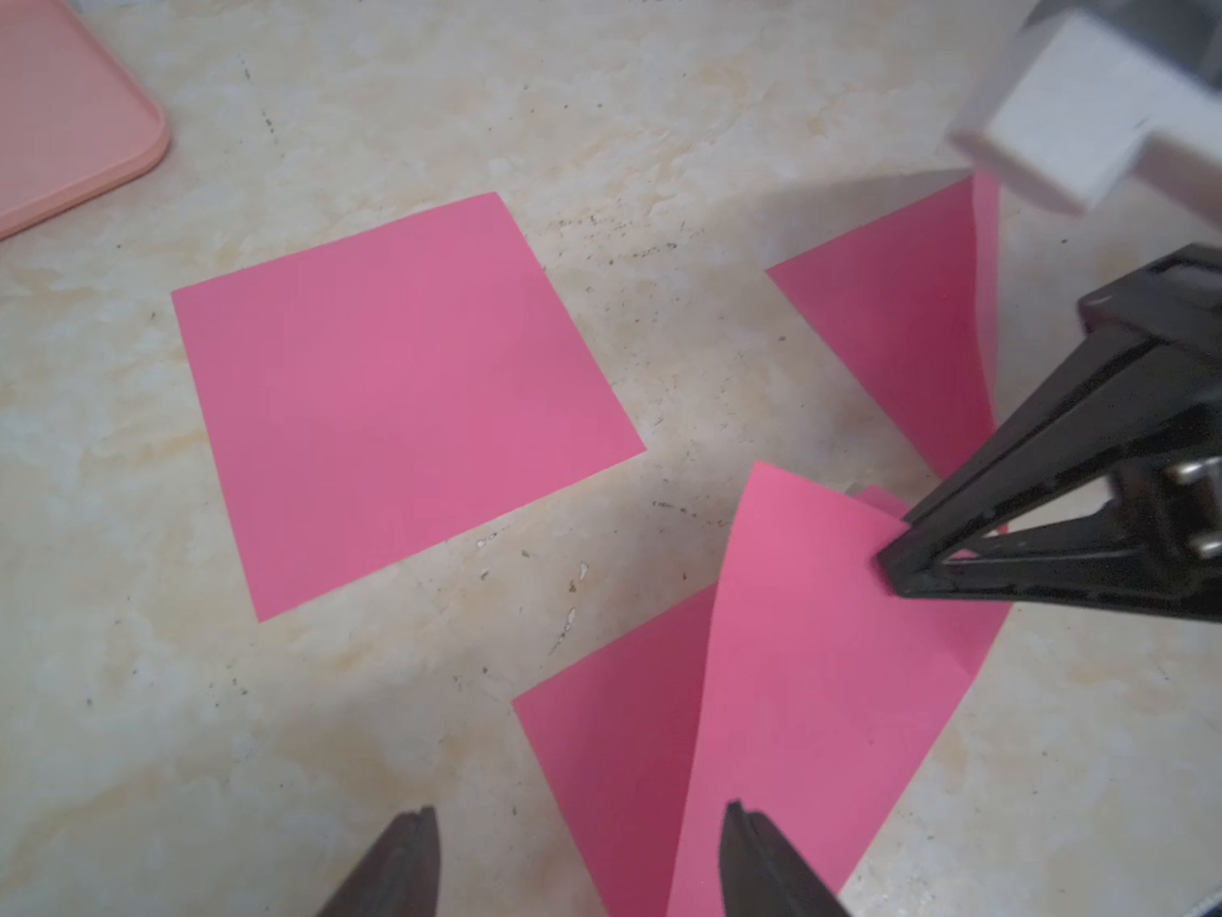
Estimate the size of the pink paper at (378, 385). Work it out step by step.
Real size ≈ 18.3 cm
Endpoints: (214, 458), (562, 304)
Size in pixels = √((562 - 214)² + (458 - 304)²) = 381 px
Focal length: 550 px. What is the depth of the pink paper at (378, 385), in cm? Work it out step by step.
Depth = focal length × real size / size in pixels = 550 × 18.3 / 381 = 26.4 cm
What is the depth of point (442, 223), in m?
0.31
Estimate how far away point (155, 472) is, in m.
0.24
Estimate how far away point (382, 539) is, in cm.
23.8
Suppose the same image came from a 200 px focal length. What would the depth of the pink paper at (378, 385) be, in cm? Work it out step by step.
Depth = focal length × real size / size in pixels = 200 × 18.3 / 381 = 9.6 cm
